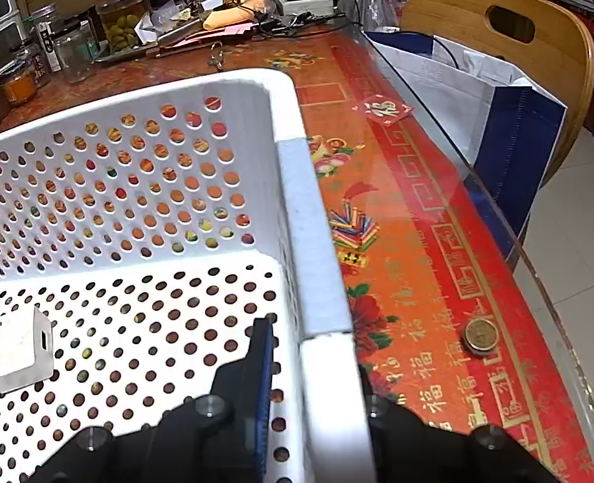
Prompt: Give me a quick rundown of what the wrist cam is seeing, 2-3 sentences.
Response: A white plastic basket with round holes sits on a table with a red and gold patterned covering, with the dark gripper in the foreground. A small round gold-coloured object lies to the right of the basket, and a white item is inside it. Jars and clutter fill the back of the table, with a wooden chair and a blue and white bag off to the right.

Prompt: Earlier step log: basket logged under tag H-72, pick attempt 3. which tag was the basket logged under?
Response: H-72

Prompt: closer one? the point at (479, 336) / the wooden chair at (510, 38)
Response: the point at (479, 336)

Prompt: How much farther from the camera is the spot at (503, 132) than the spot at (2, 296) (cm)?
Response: 23.2 cm

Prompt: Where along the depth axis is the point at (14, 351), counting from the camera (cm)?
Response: 18.1 cm

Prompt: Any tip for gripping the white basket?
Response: Pinch the rim, one finger each side.

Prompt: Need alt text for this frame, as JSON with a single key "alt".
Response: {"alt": "Robot gripper over the rim of a white perforated basket on a red and gold patterned table"}

